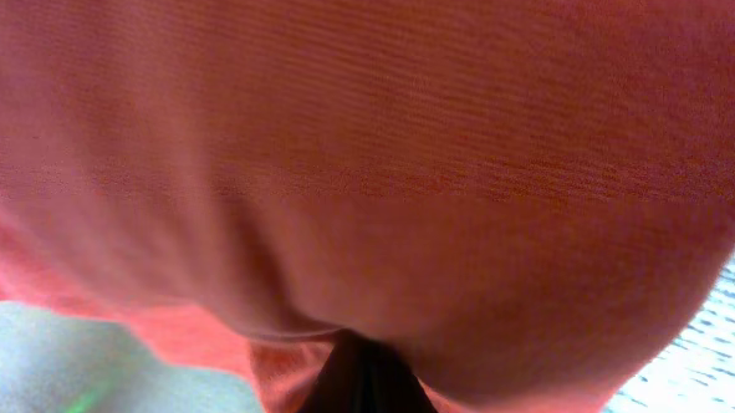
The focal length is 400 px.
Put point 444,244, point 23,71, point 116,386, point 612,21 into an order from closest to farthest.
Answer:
point 612,21, point 444,244, point 23,71, point 116,386

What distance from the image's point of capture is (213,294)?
0.130 metres

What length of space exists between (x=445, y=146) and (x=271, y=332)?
82 mm

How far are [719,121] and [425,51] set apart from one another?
0.049m

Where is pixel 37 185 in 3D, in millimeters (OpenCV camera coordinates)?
(-118, -7, 143)

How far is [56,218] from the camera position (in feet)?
0.489

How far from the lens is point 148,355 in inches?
7.15

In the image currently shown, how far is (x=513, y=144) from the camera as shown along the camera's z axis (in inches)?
3.01

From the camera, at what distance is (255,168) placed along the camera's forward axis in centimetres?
10.0

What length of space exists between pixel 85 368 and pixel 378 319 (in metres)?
0.208

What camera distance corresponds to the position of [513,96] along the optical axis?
0.073 m

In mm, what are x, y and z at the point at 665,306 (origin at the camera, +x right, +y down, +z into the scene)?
(58, 19, 78)

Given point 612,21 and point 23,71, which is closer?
point 612,21

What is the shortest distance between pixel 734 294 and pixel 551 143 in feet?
0.141

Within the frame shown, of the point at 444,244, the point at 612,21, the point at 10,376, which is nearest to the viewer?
the point at 612,21

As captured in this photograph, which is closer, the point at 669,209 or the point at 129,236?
the point at 669,209

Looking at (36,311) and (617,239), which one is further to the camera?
(36,311)

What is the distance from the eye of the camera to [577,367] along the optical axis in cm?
8.9

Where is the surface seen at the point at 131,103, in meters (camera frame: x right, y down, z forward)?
(-0.064, -0.028, 0.108)

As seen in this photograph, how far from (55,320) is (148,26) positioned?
0.626ft

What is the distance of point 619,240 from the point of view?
0.248 ft

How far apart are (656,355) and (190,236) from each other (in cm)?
12.1

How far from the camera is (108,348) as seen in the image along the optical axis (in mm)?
197
